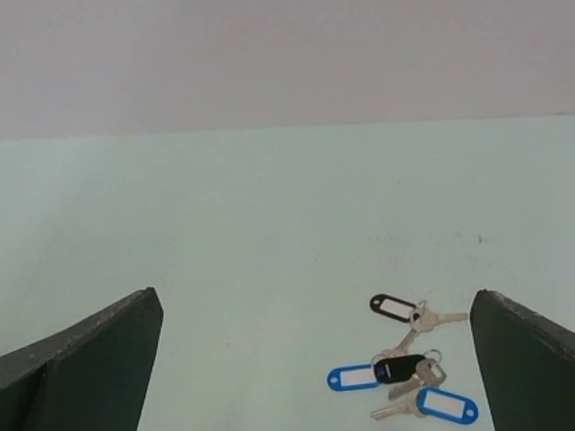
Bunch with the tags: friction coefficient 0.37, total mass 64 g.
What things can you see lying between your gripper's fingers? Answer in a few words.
Keys with blue and black tags

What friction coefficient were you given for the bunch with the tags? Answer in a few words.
0.37

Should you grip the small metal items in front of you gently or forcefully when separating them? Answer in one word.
Gently

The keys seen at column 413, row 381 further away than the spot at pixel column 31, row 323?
No.

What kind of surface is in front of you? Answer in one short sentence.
It is a plain, pale, flat surface with almost nothing else on it.

